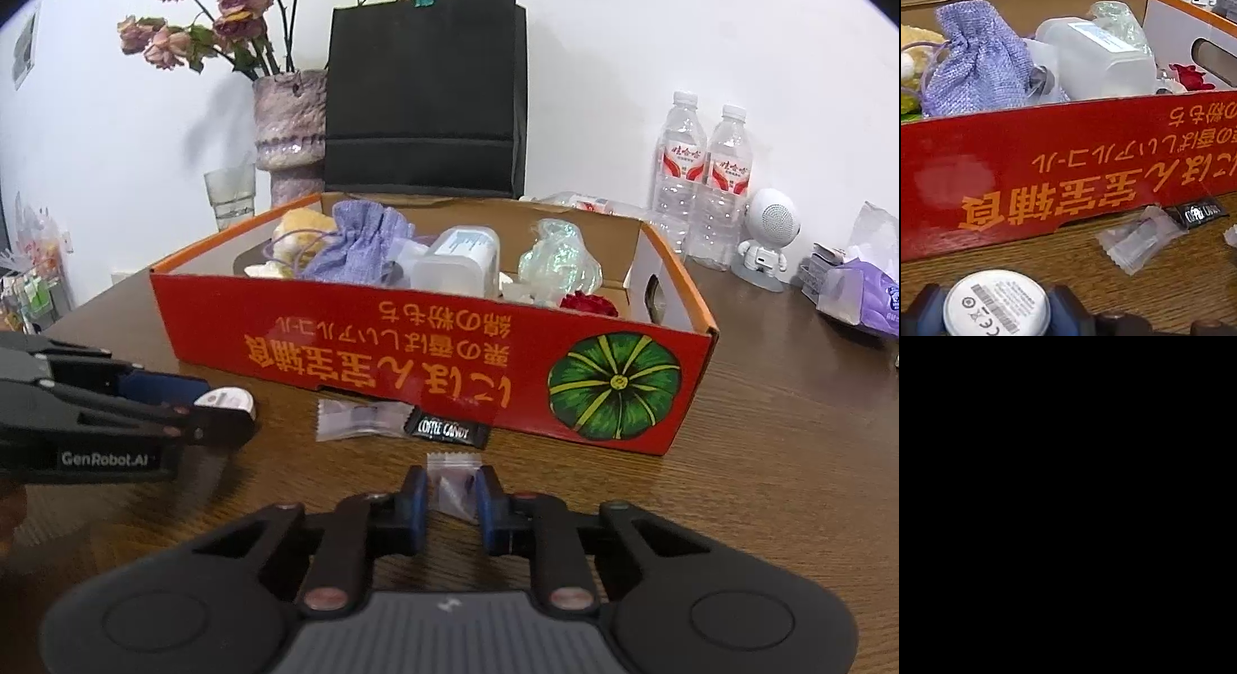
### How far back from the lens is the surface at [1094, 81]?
about 9 inches

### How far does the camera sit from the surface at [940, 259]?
about 7 inches

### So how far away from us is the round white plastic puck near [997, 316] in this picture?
about 6 inches

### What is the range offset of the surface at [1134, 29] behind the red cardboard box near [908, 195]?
about 7 inches

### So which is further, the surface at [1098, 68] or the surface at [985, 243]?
the surface at [1098, 68]

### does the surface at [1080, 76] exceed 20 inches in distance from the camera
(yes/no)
no

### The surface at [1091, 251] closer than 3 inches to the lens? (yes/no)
no

